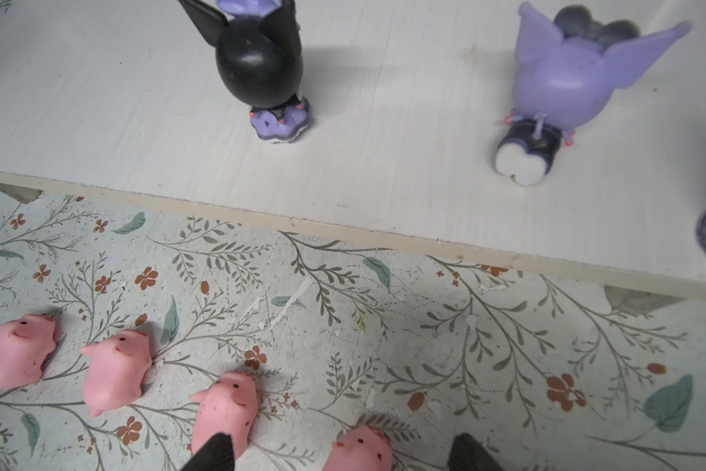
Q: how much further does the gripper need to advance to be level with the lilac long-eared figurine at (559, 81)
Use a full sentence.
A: The forward offset of the lilac long-eared figurine at (559, 81) from the gripper's fingertips along the tool axis is 75 millimeters.
